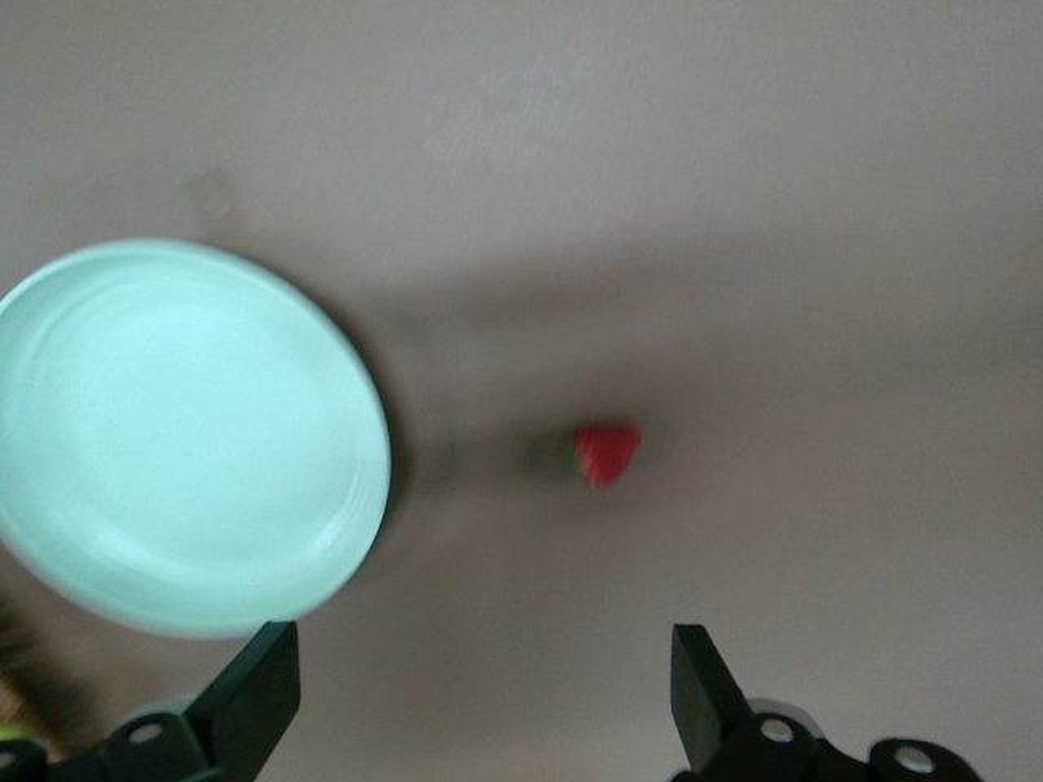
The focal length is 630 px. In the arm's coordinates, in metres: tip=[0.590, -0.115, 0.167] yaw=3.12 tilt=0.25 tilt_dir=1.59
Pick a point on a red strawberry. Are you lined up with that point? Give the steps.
Red strawberry: pixel (603, 447)
Spot straight below the gripper: (501, 412)
Error right in the picture ≈ 0.050 m
Error up in the picture ≈ -0.014 m
Picture right, in the arm's axes = (cos(yaw), sin(yaw)) = (cos(3.12), sin(3.12)) = (-1.000, 0.022)
Picture up, in the arm's axes = (-sin(yaw), cos(yaw)) = (-0.022, -1.000)
Move = error right × picture right + error up × picture up = 0.050 × (-1.000, 0.022) + (-0.014) × (-0.022, -1.000) = (-0.050, 0.015) m
Target = tip + move = (0.590, -0.115) + (-0.050, 0.015) = (0.540, -0.100) m
Distance to move = √((-0.050)² + 0.015²) = 0.052 m
Lined up (within 0.02 m)? 0.052 ≥ 0.02, so no
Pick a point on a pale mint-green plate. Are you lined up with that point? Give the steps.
Pale mint-green plate: pixel (198, 448)
Spot straight below the gripper: (501, 412)
Error right in the picture ≈ -0.154 m
Error up in the picture ≈ -0.012 m
Picture right, in the arm's axes = (cos(yaw), sin(yaw)) = (cos(3.12), sin(3.12)) = (-1.000, 0.022)
Picture up, in the arm's axes = (-sin(yaw), cos(yaw)) = (-0.022, -1.000)
Move = error right × picture right + error up × picture up = -0.154 × (-1.000, 0.022) + (-0.012) × (-0.022, -1.000) = (0.154, 0.009) m
Target = tip + move = (0.590, -0.115) + (0.154, 0.009) = (0.744, -0.106) m
Distance to move = √(0.154² + 0.009²) = 0.154 m
Lined up (within 0.02 m)? 0.154 ≥ 0.02, so no
